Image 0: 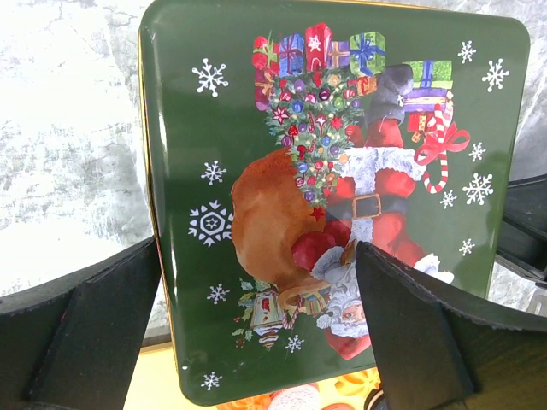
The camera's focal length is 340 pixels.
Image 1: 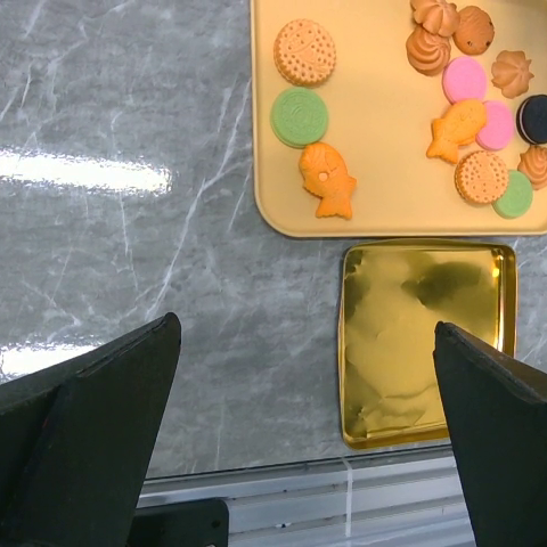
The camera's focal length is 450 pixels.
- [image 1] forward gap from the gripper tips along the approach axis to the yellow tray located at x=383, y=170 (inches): 9
